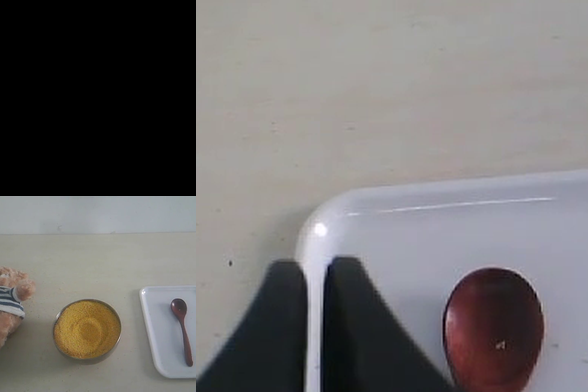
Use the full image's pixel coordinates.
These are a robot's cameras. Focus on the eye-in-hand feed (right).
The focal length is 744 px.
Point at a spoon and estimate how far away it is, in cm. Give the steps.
Position in the image: (494, 335)
Endpoints: (443, 316), (537, 362)
Apparent size = √((537 - 443)² + (362 - 316)²) = 105 px
Real size ≈ 4.1 cm
Depth = focal length × real size / apparent size = 744 × 4.1 / 105 = 29.1 cm
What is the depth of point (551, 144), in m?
0.39
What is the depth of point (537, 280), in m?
0.34
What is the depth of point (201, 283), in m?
0.39
